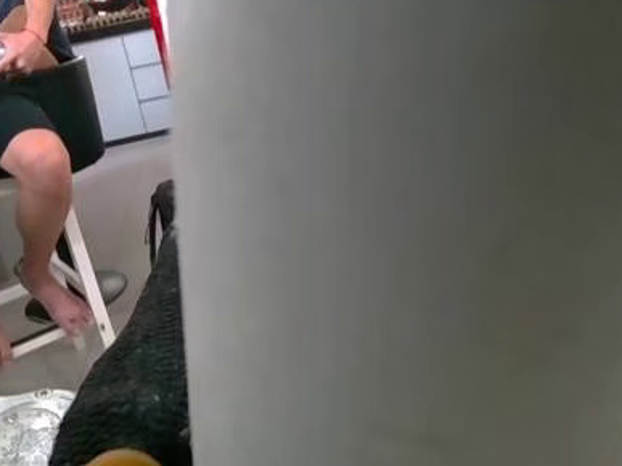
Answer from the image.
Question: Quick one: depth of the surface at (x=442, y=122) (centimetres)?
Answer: 4.4 centimetres, roughly.

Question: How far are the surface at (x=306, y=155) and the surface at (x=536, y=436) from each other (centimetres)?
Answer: About 3.0 centimetres apart.

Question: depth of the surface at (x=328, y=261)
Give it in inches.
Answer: The camera is 1.9 inches from the surface at (x=328, y=261).

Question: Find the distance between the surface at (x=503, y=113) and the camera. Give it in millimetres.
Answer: Its depth is about 44 millimetres.

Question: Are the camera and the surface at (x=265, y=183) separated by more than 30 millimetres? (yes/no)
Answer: yes

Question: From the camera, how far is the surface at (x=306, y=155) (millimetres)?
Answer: Estimated at 47 millimetres.

